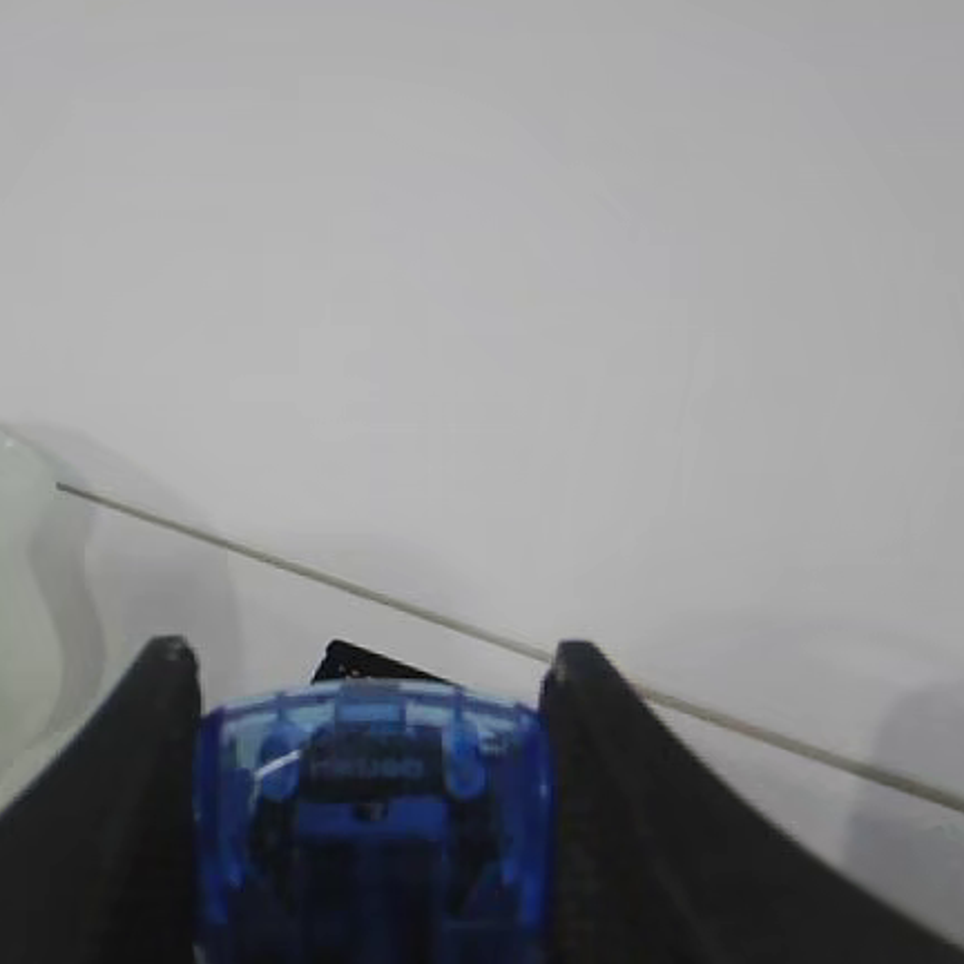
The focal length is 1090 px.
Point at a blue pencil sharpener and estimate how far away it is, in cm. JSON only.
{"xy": [378, 811], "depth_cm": 9.8}
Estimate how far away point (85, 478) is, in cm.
39.6
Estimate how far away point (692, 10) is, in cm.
60.5
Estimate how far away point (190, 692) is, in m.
0.105
